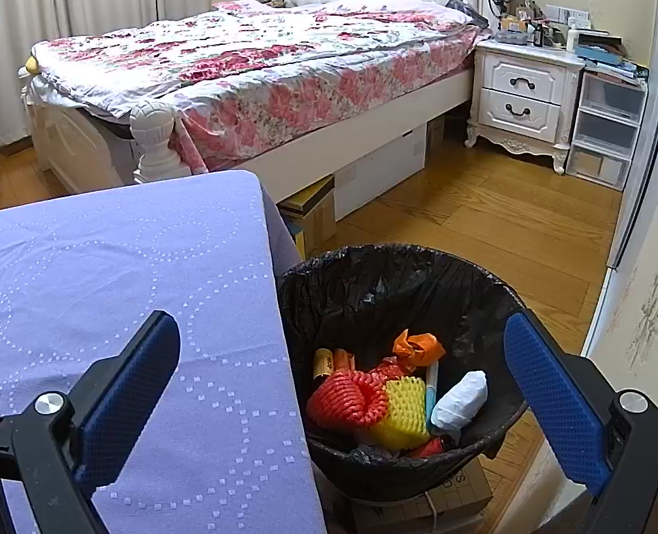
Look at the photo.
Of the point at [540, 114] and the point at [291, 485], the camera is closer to the point at [291, 485].
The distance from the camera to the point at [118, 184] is 1.05 m.
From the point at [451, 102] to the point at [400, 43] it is 0.53 m.
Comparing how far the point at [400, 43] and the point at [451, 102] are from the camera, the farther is the point at [451, 102].
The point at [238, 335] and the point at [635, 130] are 1.96 m apart.
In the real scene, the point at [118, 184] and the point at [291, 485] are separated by 1.08 m, point to point.
